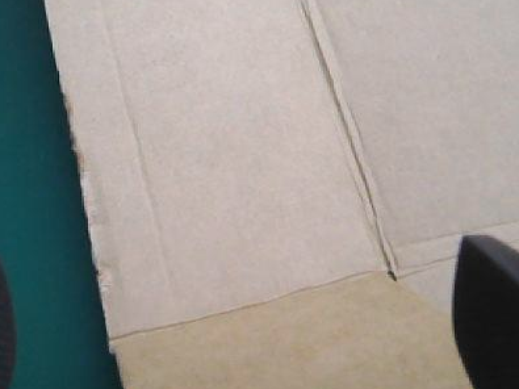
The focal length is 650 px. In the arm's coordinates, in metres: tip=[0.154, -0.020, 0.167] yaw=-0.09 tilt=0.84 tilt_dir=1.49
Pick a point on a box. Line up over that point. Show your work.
Box: at (203, 103)
Spot straight below the gripper: (236, 367)
Offset right in the picture ≈ -0.010 m
Offset up in the picture ≈ 0.099 m
Picture right, in the arm's axes = (cos(yaw), sin(yaw)) = (cos(-0.09), sin(-0.09)) = (0.996, -0.090)
Picture up, in the arm's axes = (-sin(yaw), cos(yaw)) = (0.090, 0.996)
Move = offset right × picture right + offset up × picture up = -0.010 × (0.996, -0.090) + 0.099 × (0.090, 0.996) = (-0.001, 0.100) m
Goal = tip + move = (0.154, -0.020) + (-0.001, 0.100) = (0.153, 0.080) m
Distance to move = √((-0.001)² + 0.100²) = 0.100 m
Already lined up (within 0.02 m)? 0.100 ≥ 0.02, so no
